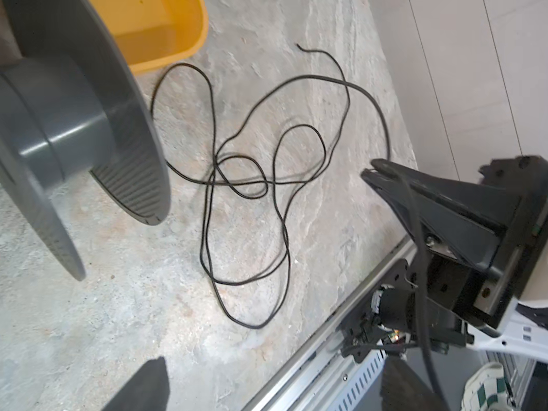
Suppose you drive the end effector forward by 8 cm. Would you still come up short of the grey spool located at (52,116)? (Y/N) Y.
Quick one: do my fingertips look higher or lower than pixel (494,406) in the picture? The fingertips are higher in the picture.
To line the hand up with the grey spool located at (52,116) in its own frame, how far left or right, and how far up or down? You'd move 13.4 cm left and 2.5 cm up.
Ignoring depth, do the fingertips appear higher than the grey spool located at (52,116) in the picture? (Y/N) N.
